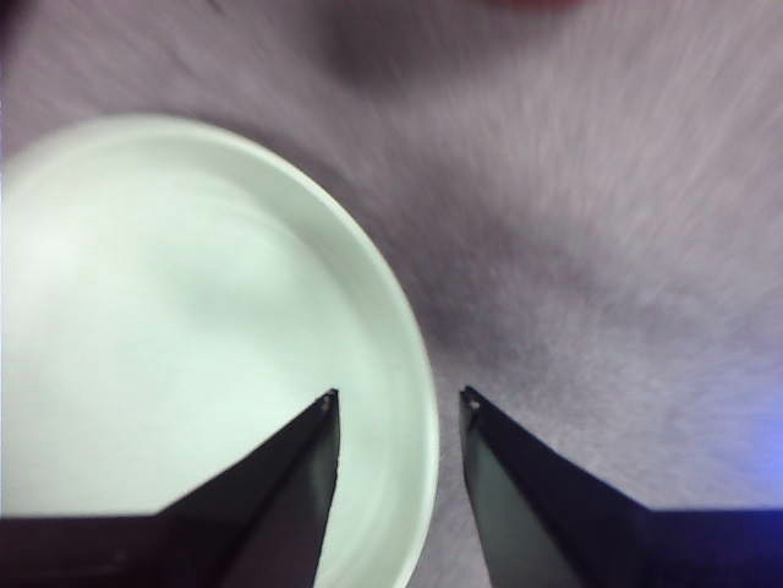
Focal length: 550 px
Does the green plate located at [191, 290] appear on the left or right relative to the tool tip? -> Left, judging by the image.
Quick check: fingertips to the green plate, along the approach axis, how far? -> Around 98 mm to go.
